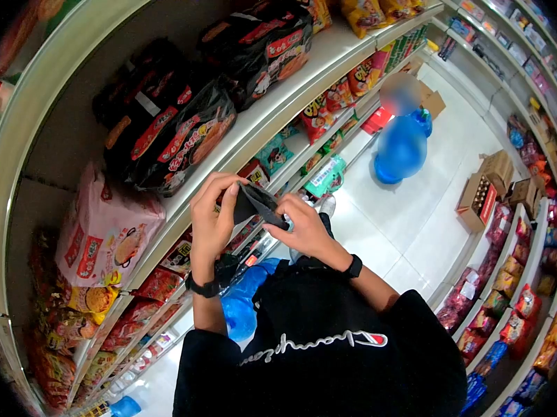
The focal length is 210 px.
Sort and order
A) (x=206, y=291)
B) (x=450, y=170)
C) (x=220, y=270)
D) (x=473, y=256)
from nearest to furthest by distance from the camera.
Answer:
(x=206, y=291), (x=220, y=270), (x=473, y=256), (x=450, y=170)

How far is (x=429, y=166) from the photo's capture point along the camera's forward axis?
1235mm

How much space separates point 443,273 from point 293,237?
136.3 centimetres

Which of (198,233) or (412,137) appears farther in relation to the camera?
(412,137)

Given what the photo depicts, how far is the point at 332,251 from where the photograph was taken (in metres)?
0.372

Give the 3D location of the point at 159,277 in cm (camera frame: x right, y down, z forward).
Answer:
(-39.5, 22.9, 60.1)

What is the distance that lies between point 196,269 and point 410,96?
1.590 meters

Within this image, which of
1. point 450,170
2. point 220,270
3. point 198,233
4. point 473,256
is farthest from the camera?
point 450,170

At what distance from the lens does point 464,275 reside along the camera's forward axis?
901 mm

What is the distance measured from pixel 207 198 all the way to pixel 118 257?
0.696 feet

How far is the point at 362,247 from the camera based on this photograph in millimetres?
1288

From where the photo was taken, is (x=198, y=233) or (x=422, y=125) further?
(x=422, y=125)

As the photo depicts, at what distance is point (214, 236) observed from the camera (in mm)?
288

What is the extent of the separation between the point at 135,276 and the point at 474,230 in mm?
1774

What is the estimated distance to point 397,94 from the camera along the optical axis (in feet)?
3.717

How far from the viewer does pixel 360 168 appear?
1.346m

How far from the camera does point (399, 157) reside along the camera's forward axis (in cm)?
108.2

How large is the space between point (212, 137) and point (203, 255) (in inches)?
7.78

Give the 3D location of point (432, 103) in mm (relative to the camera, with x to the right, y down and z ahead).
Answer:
(1111, -754, 1098)

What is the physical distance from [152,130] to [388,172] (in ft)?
4.147

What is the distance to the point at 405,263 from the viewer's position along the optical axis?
118.1cm

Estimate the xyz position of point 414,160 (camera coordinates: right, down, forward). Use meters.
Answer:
(0.781, -0.274, 1.027)

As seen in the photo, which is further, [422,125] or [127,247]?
[422,125]
